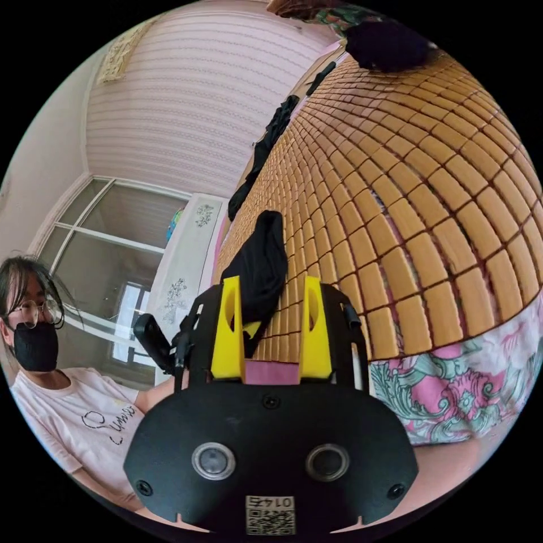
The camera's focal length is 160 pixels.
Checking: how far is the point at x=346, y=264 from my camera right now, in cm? 22.1cm, roughly.
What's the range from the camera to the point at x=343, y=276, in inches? The camera is 8.8in from the point at x=343, y=276.
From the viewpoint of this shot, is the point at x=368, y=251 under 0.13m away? no
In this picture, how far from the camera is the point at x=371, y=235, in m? The camera is 0.187m from the point at x=371, y=235.
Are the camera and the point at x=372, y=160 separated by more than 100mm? yes
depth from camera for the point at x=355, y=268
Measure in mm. Close to 205mm.
